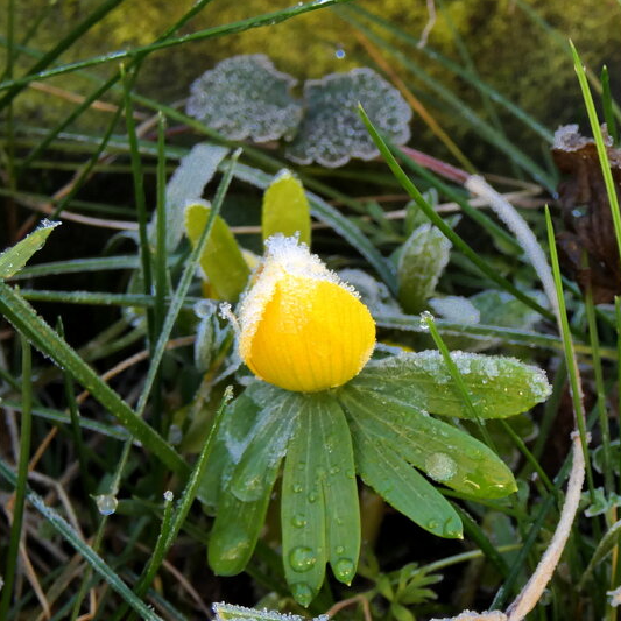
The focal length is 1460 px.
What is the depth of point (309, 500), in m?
0.201
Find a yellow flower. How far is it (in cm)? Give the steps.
Position in the image: (302, 320)
Edge pixels: (265, 244), (336, 386)
Apparent size = sqrt((336 - 265)**2 + (386 - 244)**2) = 159 px
Real size ~ 2.2 cm
Distance from the camera = focal length * real size / apparent size = 1460 * 2.2 / 159 = 20.2 cm
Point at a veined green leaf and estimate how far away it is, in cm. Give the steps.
Position in the image: (318, 499)
Edge pixels: (308, 601), (320, 394)
Apparent size = sqrt((320 - 308)**2 + (601 - 394)**2) = 207 px
Real size ~ 2.8 cm
Distance from the camera = focal length * real size / apparent size = 1460 * 2.8 / 207 = 19.7 cm
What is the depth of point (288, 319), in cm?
19.6
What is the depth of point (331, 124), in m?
0.276
